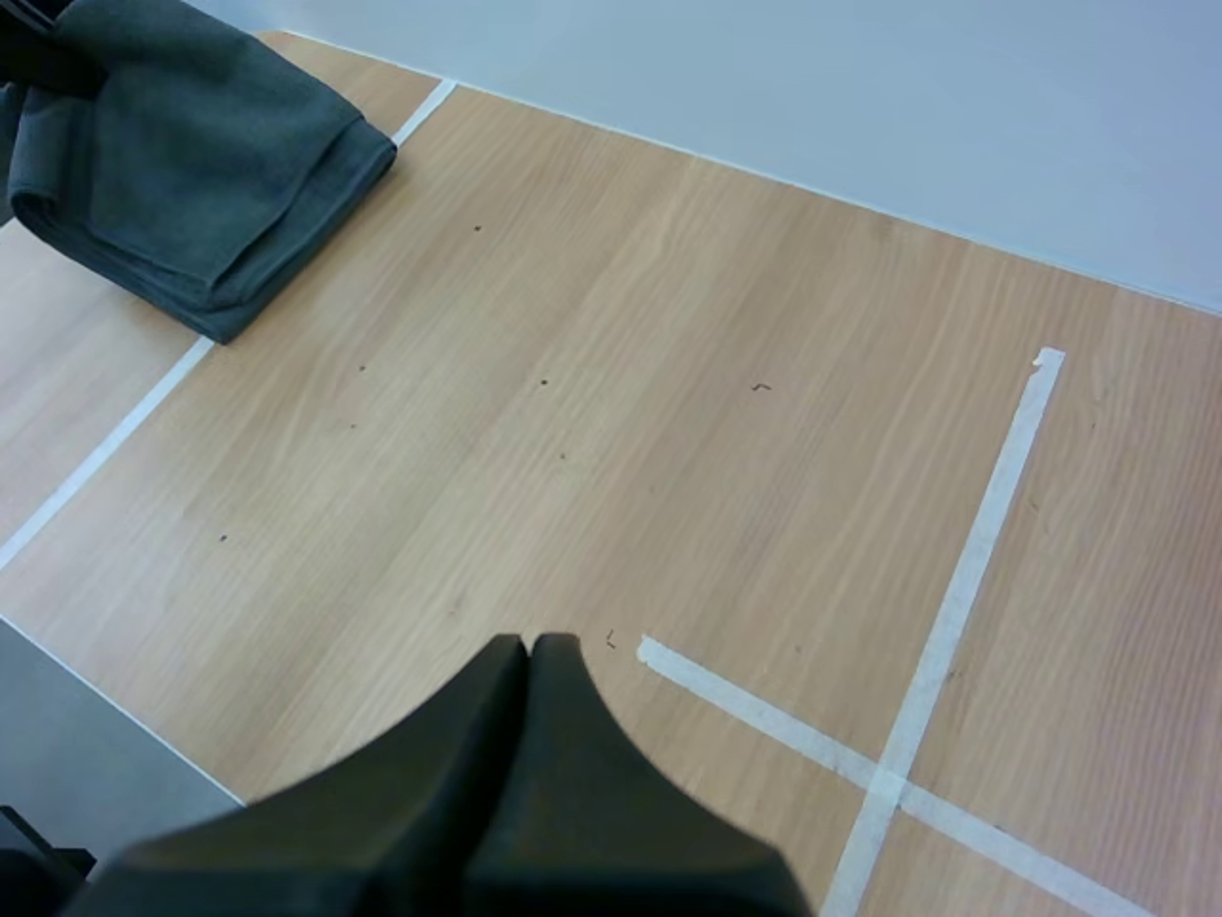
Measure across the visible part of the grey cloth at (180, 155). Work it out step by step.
Real size ~ 18.6 cm
Endpoints: (103, 274), (256, 41)
Size in pixels = sqrt((256 - 103)**2 + (274 - 41)**2) = 279 px
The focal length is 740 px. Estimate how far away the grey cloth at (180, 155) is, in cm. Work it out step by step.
Distance = focal length * real size / size in pixels = 740 * 18.6 / 279 = 49.3 cm
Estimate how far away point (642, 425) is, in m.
0.396
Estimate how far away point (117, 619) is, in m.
0.374
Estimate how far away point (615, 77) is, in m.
0.469
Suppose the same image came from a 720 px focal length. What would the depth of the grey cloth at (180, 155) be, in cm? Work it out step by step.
Distance = focal length * real size / size in pixels = 720 * 18.6 / 279 = 48.0 cm
